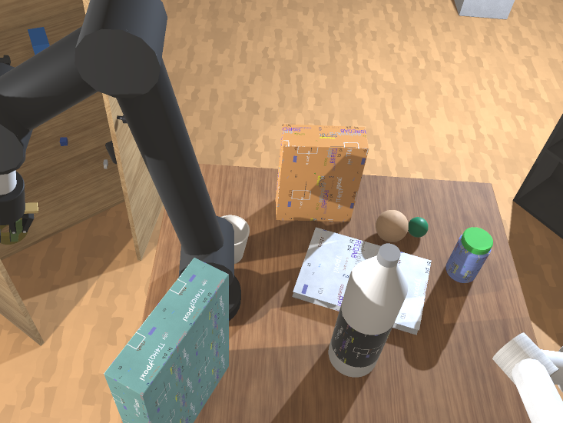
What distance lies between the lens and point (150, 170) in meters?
0.77

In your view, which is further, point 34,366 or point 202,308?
point 34,366

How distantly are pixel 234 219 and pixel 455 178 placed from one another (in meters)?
1.52

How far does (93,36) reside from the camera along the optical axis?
1.912 ft

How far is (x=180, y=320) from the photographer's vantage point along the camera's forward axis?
0.73 m

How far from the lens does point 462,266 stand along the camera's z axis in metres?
1.10

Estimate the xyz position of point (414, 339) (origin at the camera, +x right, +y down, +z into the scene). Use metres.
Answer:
(0.244, 0.235, 1.056)

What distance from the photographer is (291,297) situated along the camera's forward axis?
109.5 cm

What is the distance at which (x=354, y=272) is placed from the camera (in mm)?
847

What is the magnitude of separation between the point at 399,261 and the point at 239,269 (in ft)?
1.05

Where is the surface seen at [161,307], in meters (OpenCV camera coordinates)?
(-0.153, 0.122, 0.738)

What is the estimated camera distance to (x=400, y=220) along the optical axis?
3.782ft

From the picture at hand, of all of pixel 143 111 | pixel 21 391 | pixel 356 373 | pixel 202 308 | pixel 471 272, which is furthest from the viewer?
pixel 21 391

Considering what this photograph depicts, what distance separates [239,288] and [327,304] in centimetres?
16.9

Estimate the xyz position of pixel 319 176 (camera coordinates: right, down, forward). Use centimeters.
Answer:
(7.5, -6.8, 111.3)

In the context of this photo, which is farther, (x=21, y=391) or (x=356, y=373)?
(x=21, y=391)

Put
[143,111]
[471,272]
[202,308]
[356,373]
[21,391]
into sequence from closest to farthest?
1. [143,111]
2. [202,308]
3. [356,373]
4. [471,272]
5. [21,391]

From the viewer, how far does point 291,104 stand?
2.62 meters

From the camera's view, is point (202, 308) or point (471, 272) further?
point (471, 272)

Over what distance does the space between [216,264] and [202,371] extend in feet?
0.53

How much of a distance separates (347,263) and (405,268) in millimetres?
115

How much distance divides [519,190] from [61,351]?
1.77 m

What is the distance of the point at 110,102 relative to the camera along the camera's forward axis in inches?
58.41
